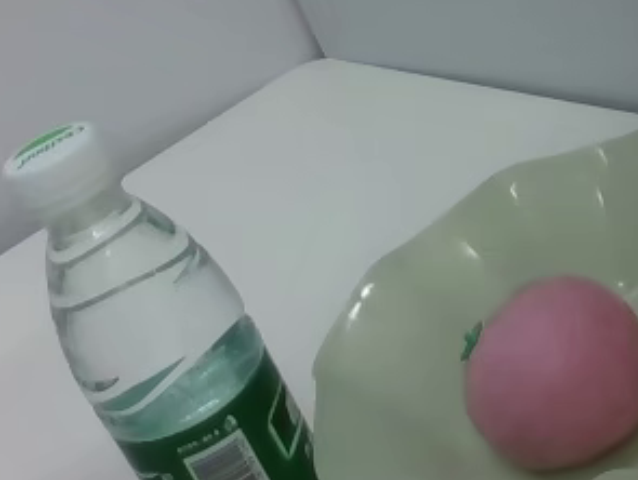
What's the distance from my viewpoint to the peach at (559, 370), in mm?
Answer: 427 millimeters.
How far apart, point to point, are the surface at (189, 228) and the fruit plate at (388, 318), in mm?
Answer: 293 millimeters.
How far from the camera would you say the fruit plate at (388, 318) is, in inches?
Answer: 19.8 inches.
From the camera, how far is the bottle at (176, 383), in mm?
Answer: 421 millimeters.
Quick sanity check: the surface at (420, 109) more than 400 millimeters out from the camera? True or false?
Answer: True.
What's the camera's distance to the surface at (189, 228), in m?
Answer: 0.776 meters.
